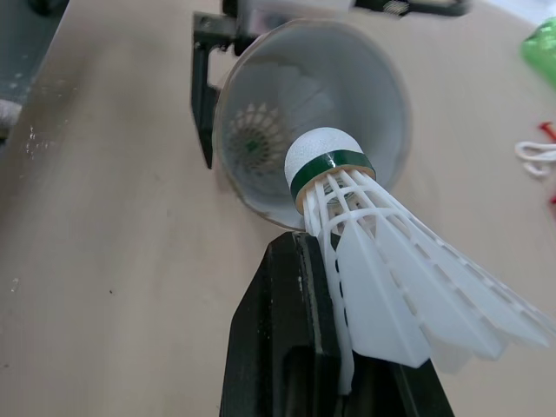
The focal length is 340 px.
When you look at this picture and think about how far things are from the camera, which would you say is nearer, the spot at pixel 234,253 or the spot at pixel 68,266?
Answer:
spot at pixel 68,266
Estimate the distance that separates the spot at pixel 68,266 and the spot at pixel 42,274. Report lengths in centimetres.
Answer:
1.2
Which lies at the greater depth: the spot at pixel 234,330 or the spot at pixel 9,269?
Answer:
spot at pixel 9,269
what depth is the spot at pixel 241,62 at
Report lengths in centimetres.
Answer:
15.1
